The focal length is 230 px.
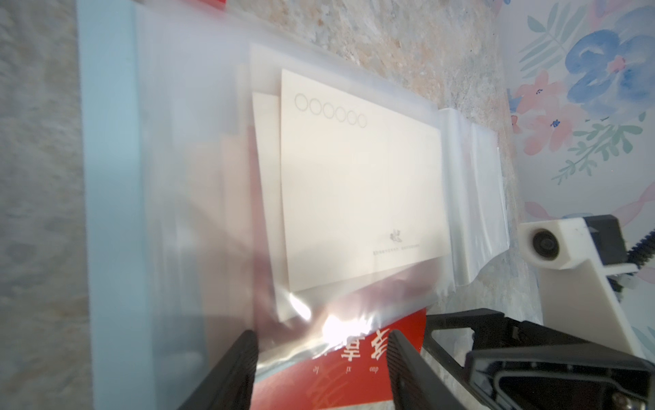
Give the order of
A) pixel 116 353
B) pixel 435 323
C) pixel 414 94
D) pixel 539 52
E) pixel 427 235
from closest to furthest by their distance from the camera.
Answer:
pixel 116 353 < pixel 427 235 < pixel 435 323 < pixel 414 94 < pixel 539 52

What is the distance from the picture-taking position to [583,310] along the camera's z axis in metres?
0.145

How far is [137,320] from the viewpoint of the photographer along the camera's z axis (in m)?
0.077

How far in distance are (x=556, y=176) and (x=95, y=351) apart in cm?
67.4

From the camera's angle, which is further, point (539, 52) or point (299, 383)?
point (539, 52)

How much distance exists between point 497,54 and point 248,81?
21.23 inches

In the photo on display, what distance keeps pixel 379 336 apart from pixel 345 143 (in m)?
0.117

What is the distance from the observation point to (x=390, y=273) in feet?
0.437

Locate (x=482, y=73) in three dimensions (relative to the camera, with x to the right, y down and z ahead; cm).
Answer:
(25.0, -19.8, 35.7)

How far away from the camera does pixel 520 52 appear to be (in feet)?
1.507

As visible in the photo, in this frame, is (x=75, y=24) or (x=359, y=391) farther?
(x=359, y=391)

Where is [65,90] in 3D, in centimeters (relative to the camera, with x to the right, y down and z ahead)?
(-8.1, -3.5, 7.2)

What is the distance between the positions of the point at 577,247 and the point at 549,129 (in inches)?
17.77

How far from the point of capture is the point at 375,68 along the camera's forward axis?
0.179 meters

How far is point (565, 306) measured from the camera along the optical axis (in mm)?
155

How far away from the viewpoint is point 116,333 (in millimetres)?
74

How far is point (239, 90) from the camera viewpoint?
0.299 ft

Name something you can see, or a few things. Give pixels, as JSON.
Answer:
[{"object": "clear sleeve", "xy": [471, 198]}]
